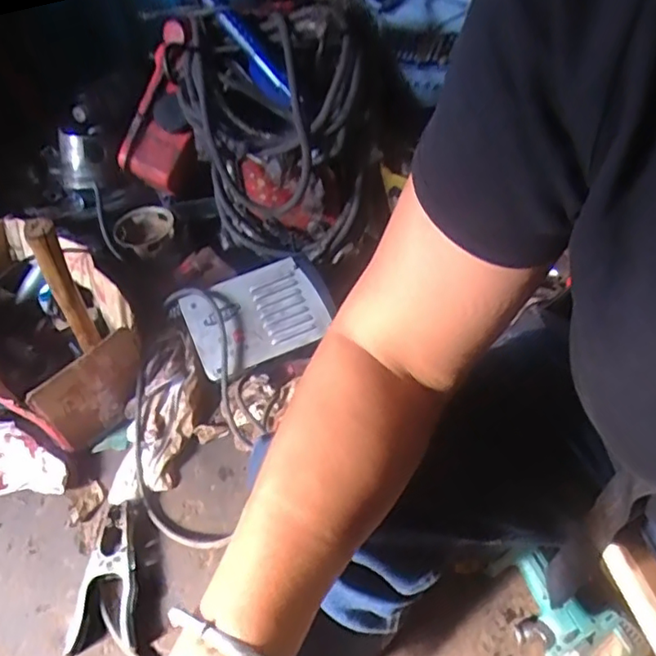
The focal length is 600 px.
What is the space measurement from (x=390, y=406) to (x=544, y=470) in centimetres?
15.5

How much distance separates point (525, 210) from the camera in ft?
0.796

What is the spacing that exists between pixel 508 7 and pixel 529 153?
5.0 centimetres

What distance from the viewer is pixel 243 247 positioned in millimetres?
1049

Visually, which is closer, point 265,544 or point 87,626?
point 265,544

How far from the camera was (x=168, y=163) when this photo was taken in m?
1.005

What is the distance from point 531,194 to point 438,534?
0.254m

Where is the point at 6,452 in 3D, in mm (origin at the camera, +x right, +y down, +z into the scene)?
(-497, 192, 911)

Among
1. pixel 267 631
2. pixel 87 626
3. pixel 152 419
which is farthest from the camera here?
pixel 152 419

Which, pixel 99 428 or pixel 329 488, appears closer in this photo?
pixel 329 488

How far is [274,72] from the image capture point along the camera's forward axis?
84.1 cm

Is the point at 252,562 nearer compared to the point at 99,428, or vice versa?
the point at 252,562

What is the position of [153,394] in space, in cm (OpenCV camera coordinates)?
(-27.2, 10.5, 92.2)

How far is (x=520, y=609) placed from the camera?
734 millimetres

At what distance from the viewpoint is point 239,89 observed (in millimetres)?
934

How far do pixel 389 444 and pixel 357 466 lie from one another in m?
0.023

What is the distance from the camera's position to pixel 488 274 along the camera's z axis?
0.891 feet

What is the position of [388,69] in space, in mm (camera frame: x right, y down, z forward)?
(89, -380, 887)

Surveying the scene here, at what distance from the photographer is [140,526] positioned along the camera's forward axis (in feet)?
2.729

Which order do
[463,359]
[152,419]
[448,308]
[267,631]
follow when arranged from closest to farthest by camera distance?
[267,631], [448,308], [463,359], [152,419]

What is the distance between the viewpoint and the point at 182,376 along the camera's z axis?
919 mm

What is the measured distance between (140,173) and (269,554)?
893 millimetres

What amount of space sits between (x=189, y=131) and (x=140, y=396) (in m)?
0.436
